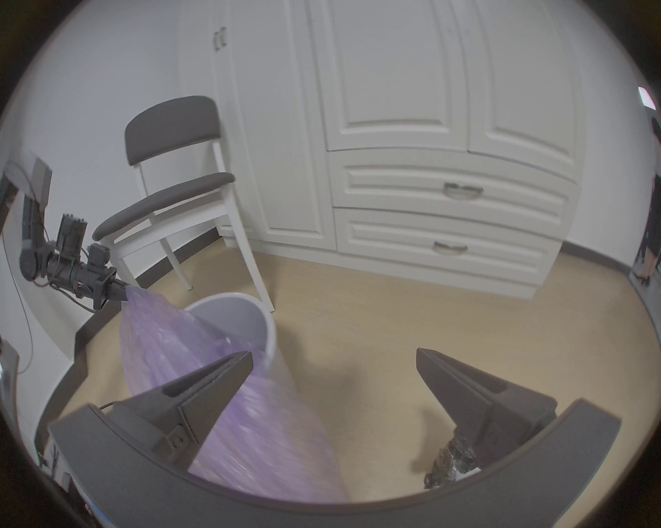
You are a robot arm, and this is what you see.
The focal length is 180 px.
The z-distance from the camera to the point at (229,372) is 0.07 m.
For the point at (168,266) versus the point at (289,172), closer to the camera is the point at (289,172).
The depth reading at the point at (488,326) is 0.42 m.
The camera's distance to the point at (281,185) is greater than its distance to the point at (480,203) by 0.25 m.
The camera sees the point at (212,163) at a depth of 0.69 m.
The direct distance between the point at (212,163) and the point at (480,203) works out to 1.08 m.
